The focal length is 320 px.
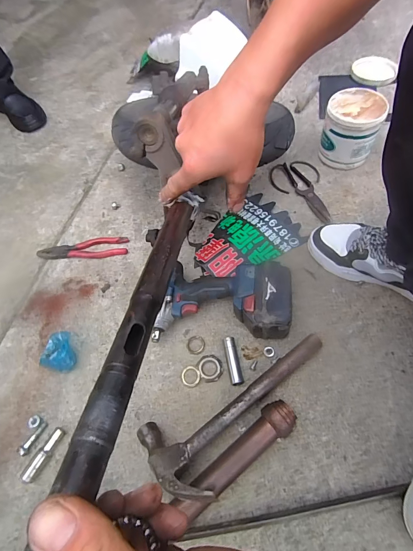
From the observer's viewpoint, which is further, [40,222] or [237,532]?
[40,222]

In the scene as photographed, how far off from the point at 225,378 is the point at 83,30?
4.355ft

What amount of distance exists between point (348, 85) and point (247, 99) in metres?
0.75

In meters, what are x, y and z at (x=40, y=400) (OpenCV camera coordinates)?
(-0.283, 0.212, 0.545)

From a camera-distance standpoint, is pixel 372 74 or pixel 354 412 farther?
pixel 372 74

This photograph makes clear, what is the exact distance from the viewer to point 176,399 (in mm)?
528

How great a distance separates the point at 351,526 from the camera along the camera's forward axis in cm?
42.0

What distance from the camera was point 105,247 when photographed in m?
0.68

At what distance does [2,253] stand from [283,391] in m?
0.66

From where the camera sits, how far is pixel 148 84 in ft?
3.20

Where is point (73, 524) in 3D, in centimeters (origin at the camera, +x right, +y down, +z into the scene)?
(-5.7, 10.7, 13.8)

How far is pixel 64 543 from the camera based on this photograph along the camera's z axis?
135 mm

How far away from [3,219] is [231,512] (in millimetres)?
757

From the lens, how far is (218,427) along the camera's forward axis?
0.46 meters

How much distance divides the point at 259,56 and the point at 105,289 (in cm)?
48.4

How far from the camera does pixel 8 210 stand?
0.77m

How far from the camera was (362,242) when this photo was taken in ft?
1.83

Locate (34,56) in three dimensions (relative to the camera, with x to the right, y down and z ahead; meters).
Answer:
(-0.596, -0.756, 1.108)

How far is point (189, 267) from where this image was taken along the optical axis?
0.64m

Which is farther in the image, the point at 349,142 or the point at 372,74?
the point at 372,74

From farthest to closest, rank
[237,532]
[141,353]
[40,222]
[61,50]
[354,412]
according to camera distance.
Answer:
[61,50] > [40,222] > [354,412] > [237,532] > [141,353]

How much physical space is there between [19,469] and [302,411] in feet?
1.47

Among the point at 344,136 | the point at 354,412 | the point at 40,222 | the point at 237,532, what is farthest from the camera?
the point at 40,222
